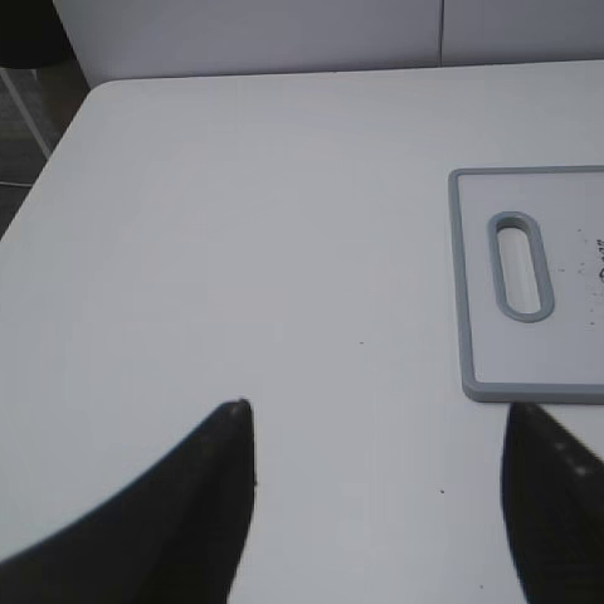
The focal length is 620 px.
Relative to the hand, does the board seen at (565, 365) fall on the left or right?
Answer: right
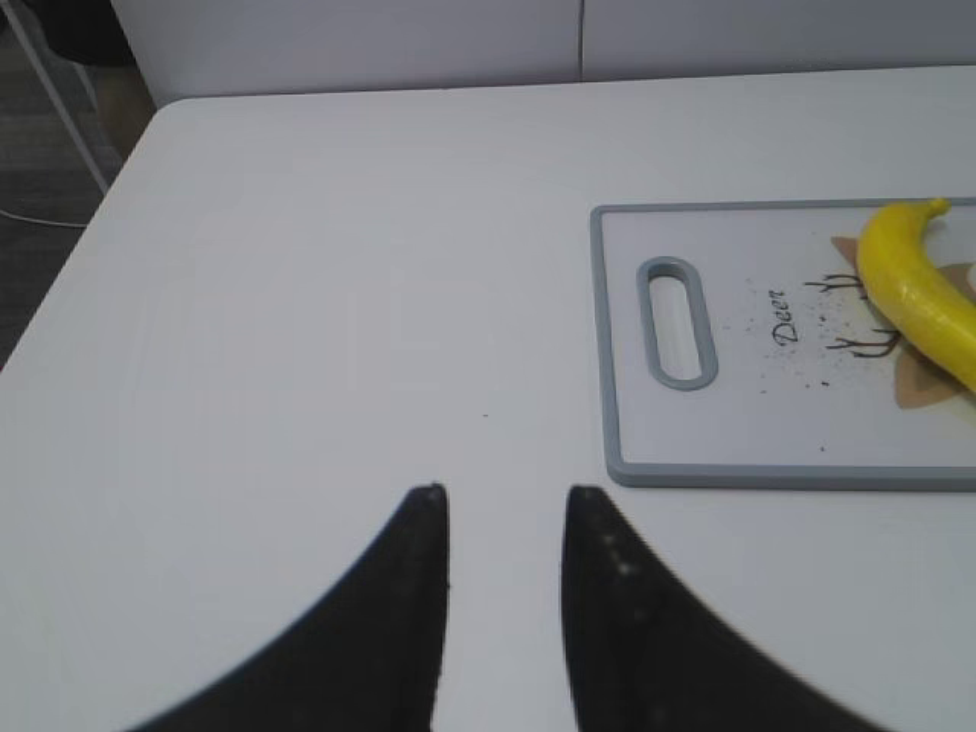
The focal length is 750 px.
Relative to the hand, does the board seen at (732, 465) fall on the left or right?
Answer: right
